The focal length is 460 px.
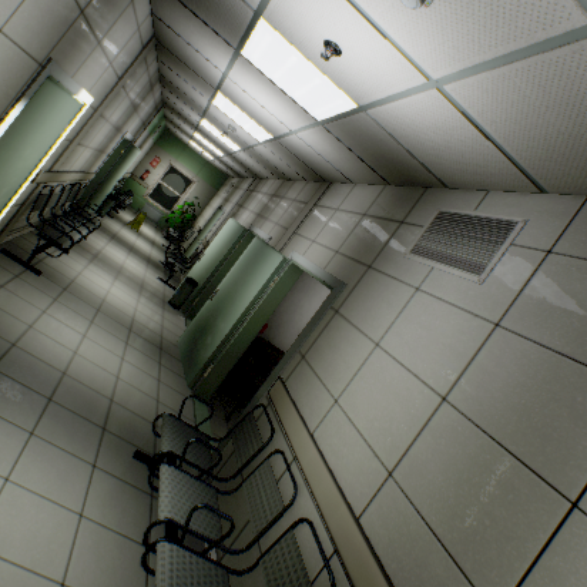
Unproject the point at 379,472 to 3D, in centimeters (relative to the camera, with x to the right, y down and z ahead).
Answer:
(46, 94, 264)

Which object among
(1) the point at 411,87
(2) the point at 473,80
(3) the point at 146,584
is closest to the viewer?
(2) the point at 473,80

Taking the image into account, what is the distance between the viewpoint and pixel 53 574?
8.38 feet

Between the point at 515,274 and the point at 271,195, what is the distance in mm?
6934

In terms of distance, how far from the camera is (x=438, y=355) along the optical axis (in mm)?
2758

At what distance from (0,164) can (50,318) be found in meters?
1.83

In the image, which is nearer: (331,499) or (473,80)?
(473,80)

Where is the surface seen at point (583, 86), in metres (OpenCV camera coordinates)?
(1.14, -0.83, 1.74)

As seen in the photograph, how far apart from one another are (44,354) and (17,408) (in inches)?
37.5

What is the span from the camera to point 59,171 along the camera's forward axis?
5695 mm

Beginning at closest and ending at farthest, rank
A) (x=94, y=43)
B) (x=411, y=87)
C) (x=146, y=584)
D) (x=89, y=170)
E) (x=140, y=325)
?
(x=411, y=87) < (x=146, y=584) < (x=94, y=43) < (x=140, y=325) < (x=89, y=170)

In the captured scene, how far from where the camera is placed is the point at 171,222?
1669 centimetres

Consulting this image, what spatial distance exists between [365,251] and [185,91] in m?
4.88

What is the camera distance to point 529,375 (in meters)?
2.21

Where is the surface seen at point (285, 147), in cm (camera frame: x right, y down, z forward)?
(-11, -208, 619)

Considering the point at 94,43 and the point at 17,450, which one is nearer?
the point at 17,450

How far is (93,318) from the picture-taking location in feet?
18.9

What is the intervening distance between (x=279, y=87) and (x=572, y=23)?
2.92 m

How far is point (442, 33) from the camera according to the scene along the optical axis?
1955mm

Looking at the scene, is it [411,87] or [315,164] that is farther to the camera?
[315,164]

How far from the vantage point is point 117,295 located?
717cm

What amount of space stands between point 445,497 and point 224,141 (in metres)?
8.70

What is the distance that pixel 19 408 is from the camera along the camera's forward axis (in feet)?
11.2
